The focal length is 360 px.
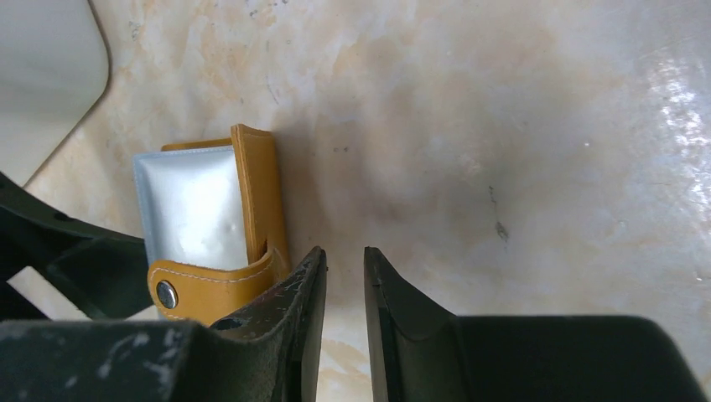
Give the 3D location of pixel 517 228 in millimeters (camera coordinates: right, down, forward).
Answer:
(61, 9, 136)

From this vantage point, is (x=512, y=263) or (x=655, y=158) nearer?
(x=655, y=158)

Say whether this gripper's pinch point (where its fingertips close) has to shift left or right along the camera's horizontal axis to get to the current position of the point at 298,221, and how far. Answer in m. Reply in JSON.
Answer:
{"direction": "left", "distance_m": 0.026}

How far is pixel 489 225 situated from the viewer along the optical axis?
0.465 feet

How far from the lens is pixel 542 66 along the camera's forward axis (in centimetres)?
12.3

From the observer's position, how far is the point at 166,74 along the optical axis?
21.9 cm

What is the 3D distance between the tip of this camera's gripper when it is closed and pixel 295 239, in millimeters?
51

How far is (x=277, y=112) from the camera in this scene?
7.19 inches

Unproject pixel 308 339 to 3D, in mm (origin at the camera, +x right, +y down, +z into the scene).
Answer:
(-13, 37, 99)

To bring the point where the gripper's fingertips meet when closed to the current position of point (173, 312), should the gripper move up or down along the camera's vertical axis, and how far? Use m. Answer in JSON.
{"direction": "down", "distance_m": 0.025}

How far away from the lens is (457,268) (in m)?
0.15

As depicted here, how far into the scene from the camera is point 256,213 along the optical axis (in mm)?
149

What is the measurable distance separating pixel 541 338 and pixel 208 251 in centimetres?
16.7

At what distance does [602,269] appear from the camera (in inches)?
4.93

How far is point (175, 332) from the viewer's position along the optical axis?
0.109 feet

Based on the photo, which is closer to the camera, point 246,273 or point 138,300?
point 246,273

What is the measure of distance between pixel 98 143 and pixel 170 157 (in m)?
0.14

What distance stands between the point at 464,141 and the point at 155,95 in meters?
0.20

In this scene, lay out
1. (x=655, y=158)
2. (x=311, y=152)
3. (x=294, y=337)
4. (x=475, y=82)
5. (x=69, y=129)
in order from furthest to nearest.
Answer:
(x=69, y=129) → (x=311, y=152) → (x=475, y=82) → (x=655, y=158) → (x=294, y=337)

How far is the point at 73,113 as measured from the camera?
0.869ft

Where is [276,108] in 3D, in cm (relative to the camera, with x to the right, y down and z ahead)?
(-4.0, -4.8, 18.3)

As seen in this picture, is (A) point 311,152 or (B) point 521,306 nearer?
(B) point 521,306

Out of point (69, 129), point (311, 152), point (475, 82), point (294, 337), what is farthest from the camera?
point (69, 129)

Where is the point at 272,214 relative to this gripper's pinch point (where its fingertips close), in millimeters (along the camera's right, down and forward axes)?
(-35, -15, 21)

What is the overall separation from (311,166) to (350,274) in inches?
2.22

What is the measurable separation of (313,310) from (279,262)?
53 mm

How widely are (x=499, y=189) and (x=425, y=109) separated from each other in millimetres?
43
